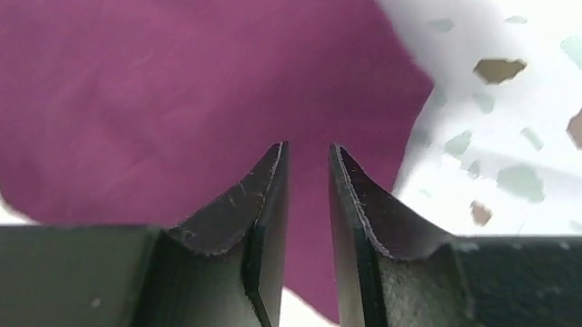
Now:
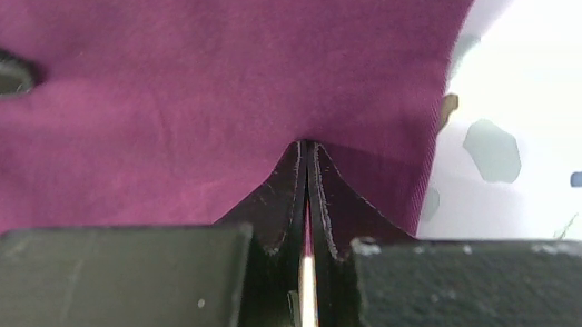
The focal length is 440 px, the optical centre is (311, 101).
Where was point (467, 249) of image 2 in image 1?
on the gripper
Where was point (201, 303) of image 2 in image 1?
on the gripper
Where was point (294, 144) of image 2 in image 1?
moved
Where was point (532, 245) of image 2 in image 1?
on the gripper
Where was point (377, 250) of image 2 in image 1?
on the gripper
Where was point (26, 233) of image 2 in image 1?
on the gripper
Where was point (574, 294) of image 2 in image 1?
on the gripper
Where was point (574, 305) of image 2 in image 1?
on the gripper
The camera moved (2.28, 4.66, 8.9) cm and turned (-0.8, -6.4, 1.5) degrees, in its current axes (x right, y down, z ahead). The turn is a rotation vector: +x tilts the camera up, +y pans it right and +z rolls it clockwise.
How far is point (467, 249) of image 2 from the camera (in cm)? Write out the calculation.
In image 1: it moves with the camera, so can't triangulate
Depth ≈ 3.3 cm
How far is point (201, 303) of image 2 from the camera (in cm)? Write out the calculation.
In image 1: it moves with the camera, so can't triangulate
Depth ≈ 3.1 cm
